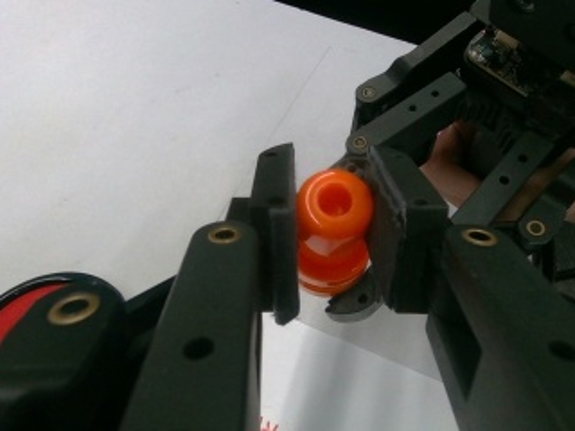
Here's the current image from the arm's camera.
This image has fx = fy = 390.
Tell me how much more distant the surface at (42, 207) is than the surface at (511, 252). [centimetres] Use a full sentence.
The distance from the camera to the surface at (42, 207) exceeds that to the surface at (511, 252) by 16.1 cm.
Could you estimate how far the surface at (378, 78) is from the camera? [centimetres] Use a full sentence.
The distance between the camera and the surface at (378, 78) comes out to 15.1 cm.
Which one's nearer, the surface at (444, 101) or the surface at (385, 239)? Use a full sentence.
In this photo, of the surface at (444, 101) and the surface at (385, 239), the one closer to the camera is the surface at (385, 239).
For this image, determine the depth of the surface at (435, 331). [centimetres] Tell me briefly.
The surface at (435, 331) sits 7.9 cm from the camera.
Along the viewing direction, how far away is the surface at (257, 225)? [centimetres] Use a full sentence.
From where the picture was taken, the surface at (257, 225) is about 8.1 cm away.
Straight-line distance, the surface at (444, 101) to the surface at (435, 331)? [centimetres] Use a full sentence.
The straight-line distance between the surface at (444, 101) and the surface at (435, 331) is 9.3 cm.
